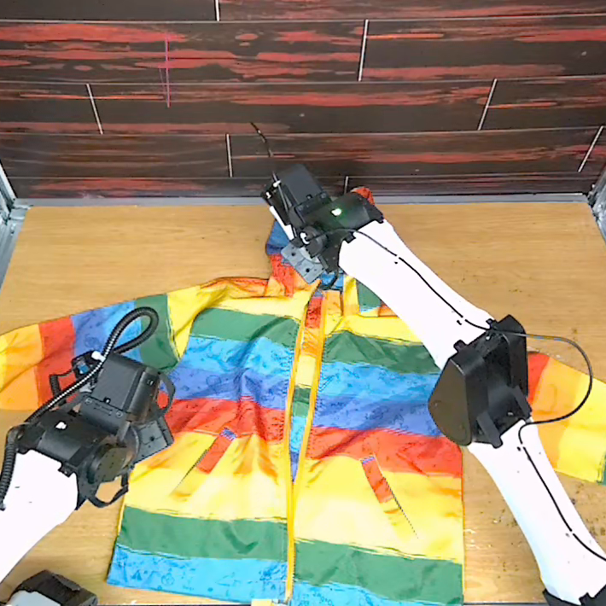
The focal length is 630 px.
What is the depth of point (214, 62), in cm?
101.4
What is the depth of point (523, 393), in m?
0.671
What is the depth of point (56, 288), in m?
1.105
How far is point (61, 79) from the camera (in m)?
1.023
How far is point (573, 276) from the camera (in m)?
1.110
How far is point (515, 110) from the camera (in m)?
1.088
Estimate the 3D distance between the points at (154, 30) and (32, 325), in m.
0.517
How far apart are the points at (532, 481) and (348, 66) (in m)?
0.661
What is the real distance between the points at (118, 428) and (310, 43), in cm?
65.0
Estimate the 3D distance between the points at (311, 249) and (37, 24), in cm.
58.1
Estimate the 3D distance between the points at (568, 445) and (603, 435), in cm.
5.3
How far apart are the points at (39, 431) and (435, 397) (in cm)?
39.8
